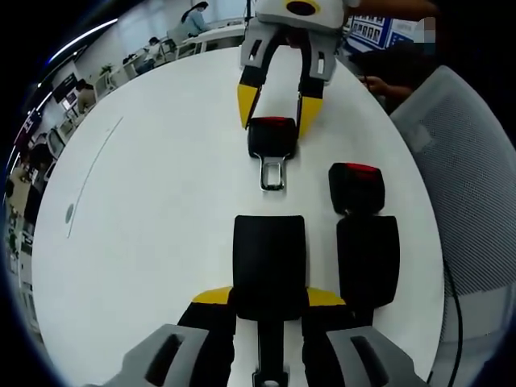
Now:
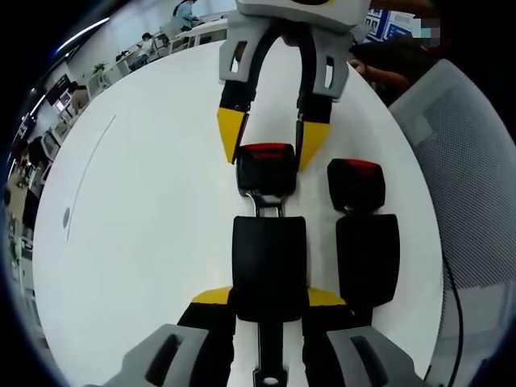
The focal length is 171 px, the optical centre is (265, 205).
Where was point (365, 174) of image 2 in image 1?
[365, 178]
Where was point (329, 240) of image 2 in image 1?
[329, 241]
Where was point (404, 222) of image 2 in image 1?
[404, 224]
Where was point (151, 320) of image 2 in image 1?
[149, 318]
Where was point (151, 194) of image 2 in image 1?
[154, 193]
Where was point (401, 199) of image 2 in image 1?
[401, 201]
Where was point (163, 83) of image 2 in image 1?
[168, 86]
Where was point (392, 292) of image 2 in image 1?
[392, 293]
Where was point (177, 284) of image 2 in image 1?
[177, 282]
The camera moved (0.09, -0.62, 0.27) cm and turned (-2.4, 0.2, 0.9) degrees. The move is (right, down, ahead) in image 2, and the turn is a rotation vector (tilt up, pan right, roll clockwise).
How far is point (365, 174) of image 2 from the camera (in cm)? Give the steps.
In image 1: (365, 178)
Lens distortion: too large to triangulate
Estimated depth ≈ 13.0 cm
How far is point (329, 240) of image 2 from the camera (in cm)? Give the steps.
In image 1: (329, 241)
Lens distortion: small
With the camera's turn undone = (329, 241) rotated by (2.4, -0.2, -0.9) degrees = (328, 233)
Parallax in y = 233 - 240 = -7 px, too small to triangulate
Estimated depth ≈ 14.2 cm
